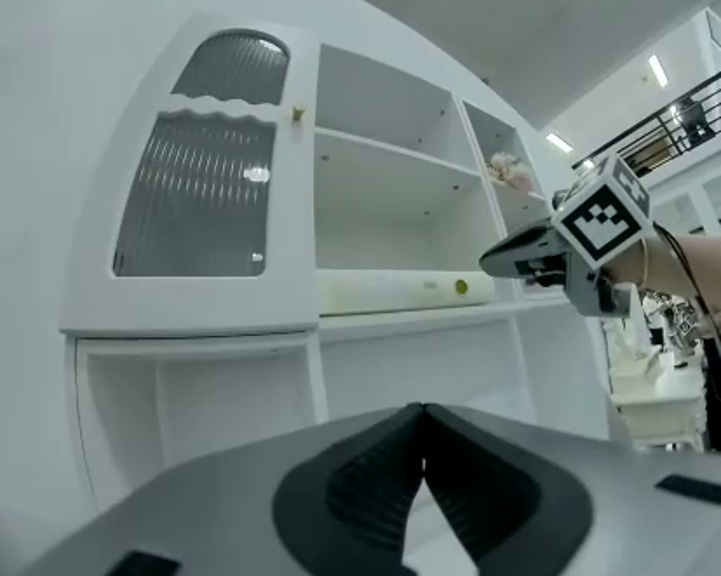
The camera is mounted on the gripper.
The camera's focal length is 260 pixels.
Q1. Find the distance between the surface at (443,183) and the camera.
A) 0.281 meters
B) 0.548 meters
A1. B) 0.548 meters

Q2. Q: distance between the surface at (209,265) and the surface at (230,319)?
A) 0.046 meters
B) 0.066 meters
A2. B) 0.066 meters

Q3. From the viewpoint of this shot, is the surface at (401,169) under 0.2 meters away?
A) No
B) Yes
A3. A) No

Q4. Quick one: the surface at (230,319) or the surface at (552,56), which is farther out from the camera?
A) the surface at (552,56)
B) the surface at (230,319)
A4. A) the surface at (552,56)

